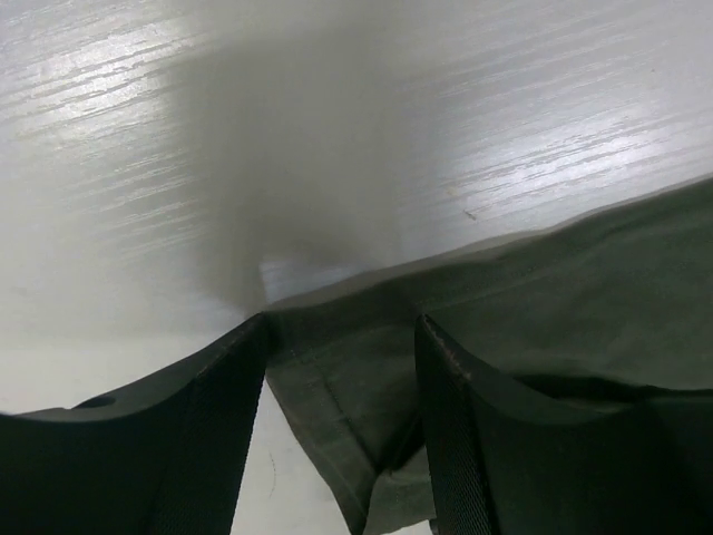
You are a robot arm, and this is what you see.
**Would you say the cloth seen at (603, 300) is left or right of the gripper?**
right

